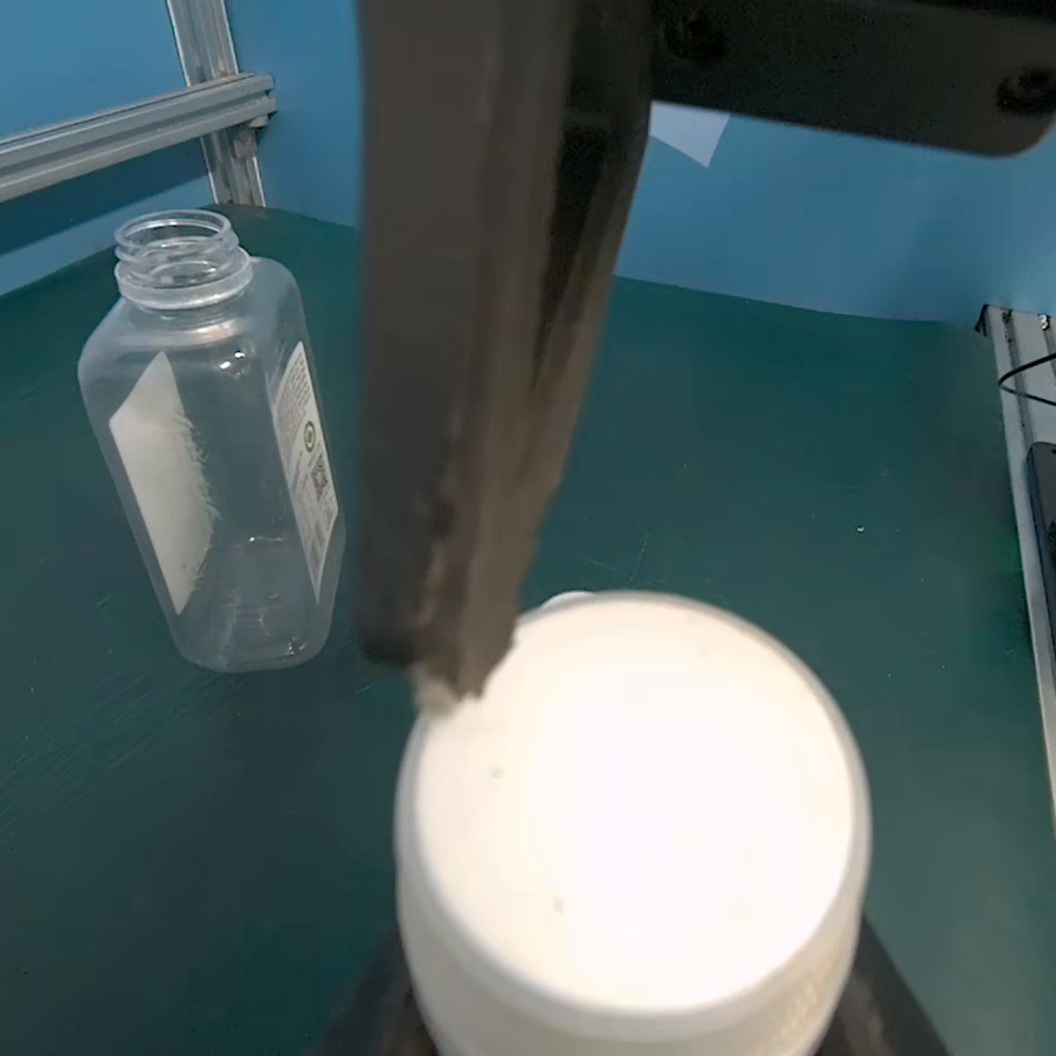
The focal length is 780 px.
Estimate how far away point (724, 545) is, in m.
0.390
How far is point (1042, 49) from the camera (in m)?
0.078
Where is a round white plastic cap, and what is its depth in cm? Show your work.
Location: (626, 835)
Opposite edges: (395, 844), (870, 844)
Size in the image = 870 − 395 = 475 px
Actual size ≈ 3.8 cm
Depth = focal length × actual size / size in the image = 780 × 3.8 / 475 = 6.2 cm
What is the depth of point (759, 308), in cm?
60.3
